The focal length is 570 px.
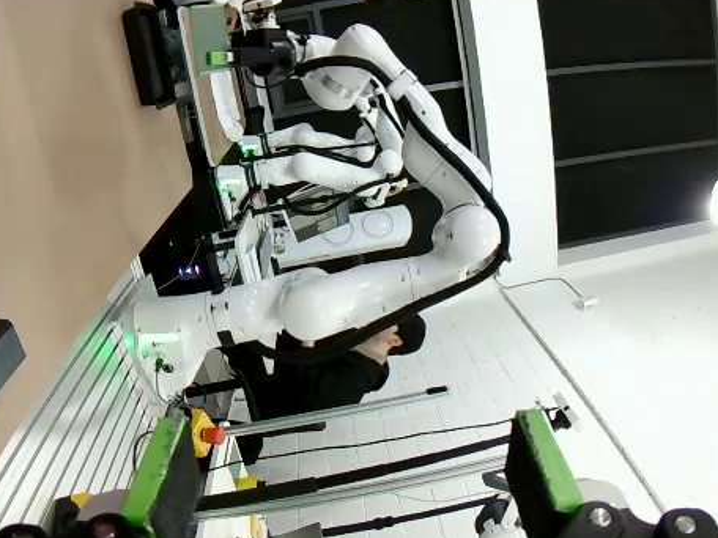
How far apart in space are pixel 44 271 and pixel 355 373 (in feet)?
7.972

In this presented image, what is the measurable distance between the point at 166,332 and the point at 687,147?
18.686 feet

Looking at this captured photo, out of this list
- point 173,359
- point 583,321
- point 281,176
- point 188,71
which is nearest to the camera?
point 173,359

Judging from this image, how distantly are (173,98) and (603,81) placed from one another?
4.814 m

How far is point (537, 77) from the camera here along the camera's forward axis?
4486 millimetres

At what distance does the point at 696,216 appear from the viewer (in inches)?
213.80

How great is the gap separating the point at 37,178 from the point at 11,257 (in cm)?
10.4

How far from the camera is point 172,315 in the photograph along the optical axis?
102.6cm

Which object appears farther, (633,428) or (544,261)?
(544,261)

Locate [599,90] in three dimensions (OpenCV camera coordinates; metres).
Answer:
(2.223, -1.650, 4.791)

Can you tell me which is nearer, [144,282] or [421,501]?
[144,282]

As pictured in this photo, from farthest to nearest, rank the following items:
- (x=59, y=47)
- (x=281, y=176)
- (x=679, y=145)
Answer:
(x=679, y=145) > (x=281, y=176) > (x=59, y=47)

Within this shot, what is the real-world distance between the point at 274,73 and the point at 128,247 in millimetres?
497

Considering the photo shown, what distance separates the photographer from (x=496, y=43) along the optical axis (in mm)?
4339

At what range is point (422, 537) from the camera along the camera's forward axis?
9.857 feet

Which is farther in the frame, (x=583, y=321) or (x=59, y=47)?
(x=583, y=321)

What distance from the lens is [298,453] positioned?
360.0cm

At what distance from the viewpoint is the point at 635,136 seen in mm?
5008

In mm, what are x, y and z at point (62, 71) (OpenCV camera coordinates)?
(-339, -225, 564)

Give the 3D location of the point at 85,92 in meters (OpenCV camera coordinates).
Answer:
(-0.341, -0.220, 0.633)

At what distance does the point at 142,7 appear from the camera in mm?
855

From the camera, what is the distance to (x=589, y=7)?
446.9cm

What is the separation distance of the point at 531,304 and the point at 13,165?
4747mm
